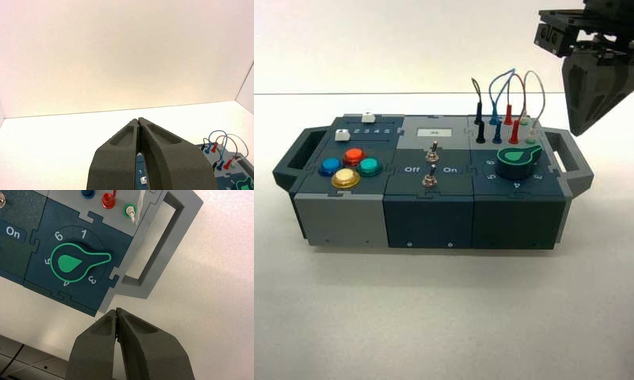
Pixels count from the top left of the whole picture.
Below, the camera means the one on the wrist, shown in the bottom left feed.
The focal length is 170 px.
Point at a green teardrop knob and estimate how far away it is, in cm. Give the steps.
Location: (72, 263)
Edge pixels: (73, 282), (83, 248)
Span in pixels = √((83 - 73)² + (282 - 248)²) = 35 px
True span ≈ 3.7 cm
Distance = focal length · true span / span in pixels = 170 · 3.7 / 35 = 18.0 cm
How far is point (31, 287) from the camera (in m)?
0.209
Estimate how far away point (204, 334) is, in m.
0.304
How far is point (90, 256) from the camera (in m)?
0.176
